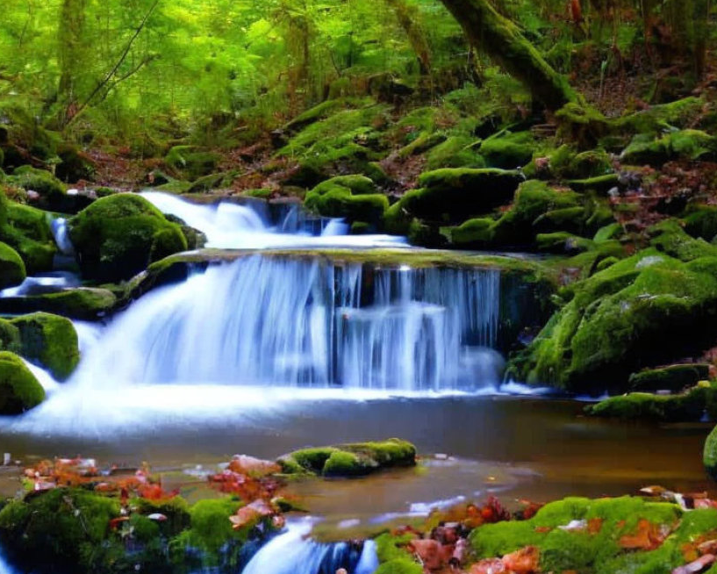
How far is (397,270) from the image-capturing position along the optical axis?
34.1 ft

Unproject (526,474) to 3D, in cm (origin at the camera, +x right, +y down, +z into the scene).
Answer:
(109, 121, 595)

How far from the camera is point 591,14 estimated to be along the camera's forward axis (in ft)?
59.2

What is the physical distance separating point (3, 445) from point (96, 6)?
12.4 meters

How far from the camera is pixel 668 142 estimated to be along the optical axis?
12524mm

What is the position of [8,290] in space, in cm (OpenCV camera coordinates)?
(-444, 4, 1173)

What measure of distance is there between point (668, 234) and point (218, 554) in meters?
7.26

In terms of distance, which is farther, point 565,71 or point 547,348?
point 565,71

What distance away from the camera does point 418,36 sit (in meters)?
18.8

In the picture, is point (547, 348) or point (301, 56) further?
point (301, 56)

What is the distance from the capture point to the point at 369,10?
19.2 m

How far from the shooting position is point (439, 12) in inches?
705

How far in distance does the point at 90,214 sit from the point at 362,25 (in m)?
10.2

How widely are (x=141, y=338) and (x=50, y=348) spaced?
3.69ft

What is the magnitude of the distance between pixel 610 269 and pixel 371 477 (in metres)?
4.76

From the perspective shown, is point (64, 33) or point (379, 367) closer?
point (379, 367)

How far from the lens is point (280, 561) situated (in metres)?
4.64

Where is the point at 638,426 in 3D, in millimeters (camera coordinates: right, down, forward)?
(2275, 1137, 7446)

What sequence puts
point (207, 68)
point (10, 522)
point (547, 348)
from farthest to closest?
point (207, 68) > point (547, 348) > point (10, 522)

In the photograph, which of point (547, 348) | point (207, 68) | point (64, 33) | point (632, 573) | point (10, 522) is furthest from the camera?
point (207, 68)

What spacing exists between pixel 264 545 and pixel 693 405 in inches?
173

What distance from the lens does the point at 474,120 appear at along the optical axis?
17.4 metres

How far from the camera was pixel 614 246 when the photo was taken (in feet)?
34.4
